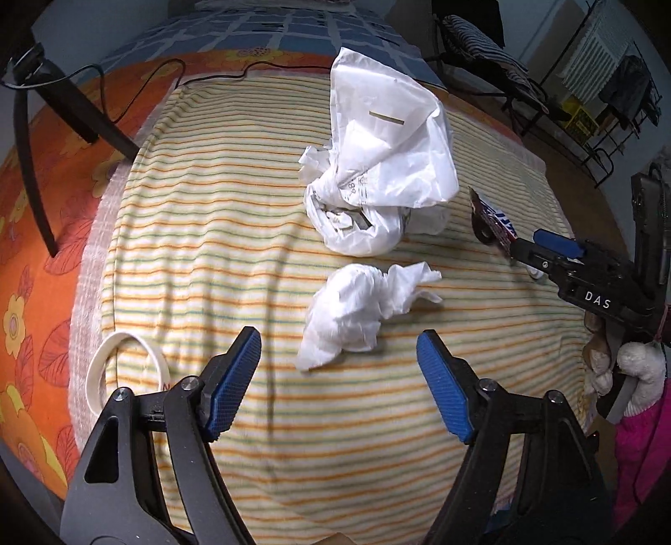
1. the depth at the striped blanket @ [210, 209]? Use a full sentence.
The estimated depth of the striped blanket @ [210, 209] from the camera is 7 inches.
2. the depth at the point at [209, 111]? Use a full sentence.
The estimated depth of the point at [209, 111] from the camera is 8 inches.
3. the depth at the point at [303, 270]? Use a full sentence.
The estimated depth of the point at [303, 270] from the camera is 7 inches.
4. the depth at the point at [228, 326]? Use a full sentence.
The estimated depth of the point at [228, 326] from the camera is 6 inches.
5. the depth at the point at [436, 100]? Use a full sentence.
The estimated depth of the point at [436, 100] from the camera is 4 inches.
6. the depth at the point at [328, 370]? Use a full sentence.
The estimated depth of the point at [328, 370] from the camera is 6 inches.
